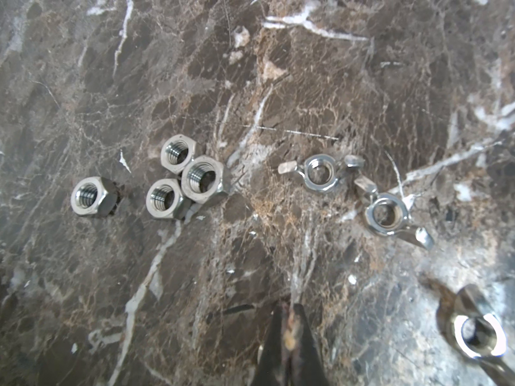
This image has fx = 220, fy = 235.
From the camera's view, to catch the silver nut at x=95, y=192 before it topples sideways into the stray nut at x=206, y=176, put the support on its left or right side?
right
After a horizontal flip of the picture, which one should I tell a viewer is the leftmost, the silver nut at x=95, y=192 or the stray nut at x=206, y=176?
the stray nut
